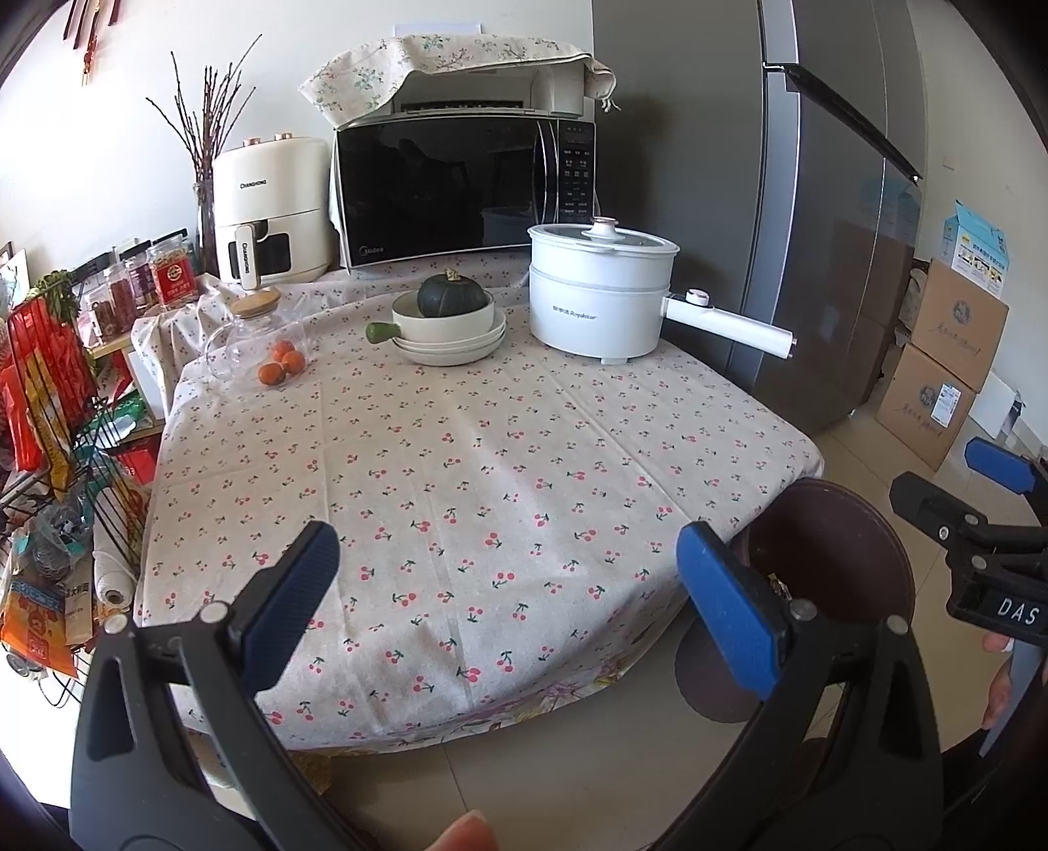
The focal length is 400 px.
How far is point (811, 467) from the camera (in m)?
0.384
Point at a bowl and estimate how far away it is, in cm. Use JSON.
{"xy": [409, 323], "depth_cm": 53.3}
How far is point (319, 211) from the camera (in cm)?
63.0
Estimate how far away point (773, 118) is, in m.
0.392
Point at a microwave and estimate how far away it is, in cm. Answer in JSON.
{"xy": [424, 184], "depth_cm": 57.3}
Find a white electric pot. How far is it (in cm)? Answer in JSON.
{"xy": [602, 300], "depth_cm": 52.7}
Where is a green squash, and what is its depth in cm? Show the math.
Location: (449, 294)
Edges: (417, 295), (483, 289)
Apparent size = sqrt((483 - 417)^2 + (295 - 289)^2) = 66 px
Actual size ≈ 9.7 cm
Depth = focal length * actual size / apparent size = 400 * 9.7 / 66 = 58.8 cm
